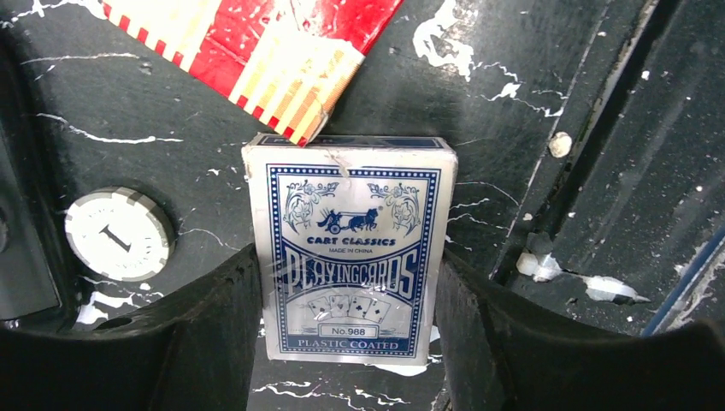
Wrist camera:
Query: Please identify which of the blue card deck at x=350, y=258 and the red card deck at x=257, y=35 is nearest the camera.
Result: Looks like the red card deck.
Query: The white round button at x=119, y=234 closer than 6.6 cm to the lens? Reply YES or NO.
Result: NO.
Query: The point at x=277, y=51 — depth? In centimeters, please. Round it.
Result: 10 cm or so.
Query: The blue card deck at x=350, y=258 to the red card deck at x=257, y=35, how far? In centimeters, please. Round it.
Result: They're about 7 cm apart.
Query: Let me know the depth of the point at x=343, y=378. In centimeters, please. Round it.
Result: The depth is 18 cm.
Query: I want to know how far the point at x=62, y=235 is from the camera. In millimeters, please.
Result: 145 mm or so.
